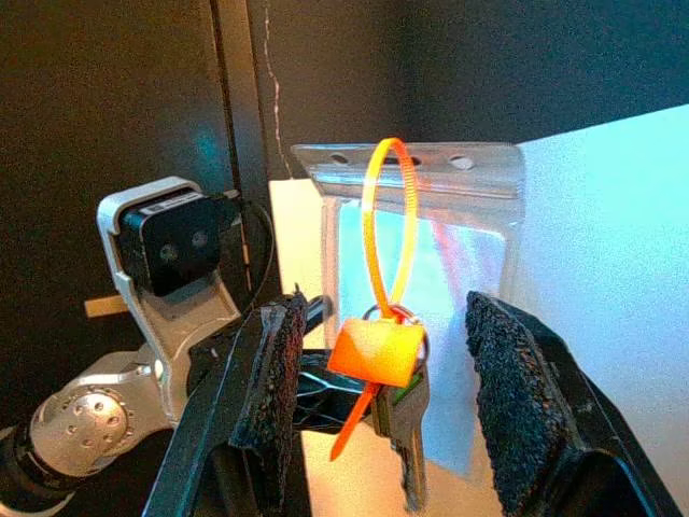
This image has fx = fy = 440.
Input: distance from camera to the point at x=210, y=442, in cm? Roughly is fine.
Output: 7
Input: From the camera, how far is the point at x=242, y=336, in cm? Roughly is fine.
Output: 9
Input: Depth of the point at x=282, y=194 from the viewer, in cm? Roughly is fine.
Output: 68
